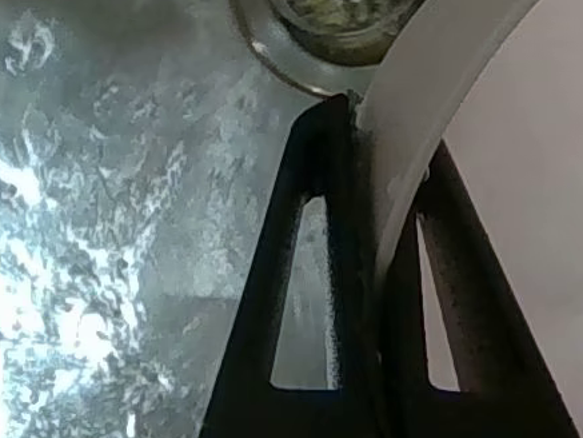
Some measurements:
Measure the point at (243, 20) to the point at (354, 16), straight line.
1: 5.0 centimeters
2: 2.9 centimeters
3: 1.7 centimeters
4: 8.7 centimeters
1
If I'm looking through this camera, how far away is the point at (163, 237)?
1: 59.4 centimeters
2: 37.6 centimeters
2
What's the depth of the point at (243, 20) in this frame?
1: 36.7 centimeters
2: 59.9 centimeters
1
Please report the distance between the lens and the point at (96, 215).
1: 24.1 centimeters
2: 84.8 centimeters
3: 36.6 centimeters
4: 55.7 centimeters
3
Report the depth value at the point at (354, 16).
1: 242.8 centimeters
2: 38.0 centimeters
3: 70.6 centimeters
4: 130.9 centimeters
2
I'd like the distance from the camera to the point at (87, 318).
1: 37.2 centimeters
2: 83.3 centimeters
3: 55.7 centimeters
1
What depth would a depth sensor at the camera report for the point at (168, 186)?
1: 20.9 centimeters
2: 37.2 centimeters
2
What's the distance to the point at (175, 301) from the camera position?
1: 38.2 centimeters
2: 18.9 centimeters
3: 9.4 centimeters
1
